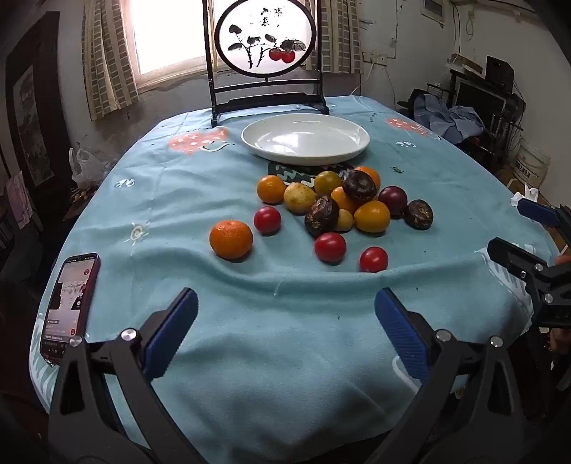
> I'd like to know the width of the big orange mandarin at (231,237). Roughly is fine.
4 centimeters
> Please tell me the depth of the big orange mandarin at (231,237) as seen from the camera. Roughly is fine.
21 centimeters
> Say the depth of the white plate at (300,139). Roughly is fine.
44 centimeters
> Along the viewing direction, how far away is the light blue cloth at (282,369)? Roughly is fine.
13 centimeters
